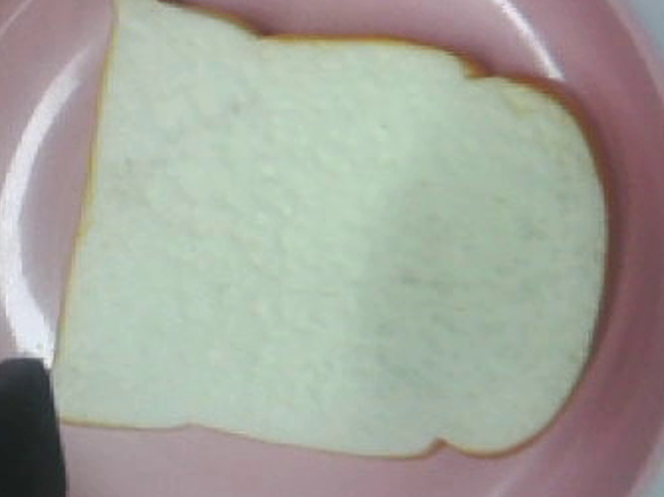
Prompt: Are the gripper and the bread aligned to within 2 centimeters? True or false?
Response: false

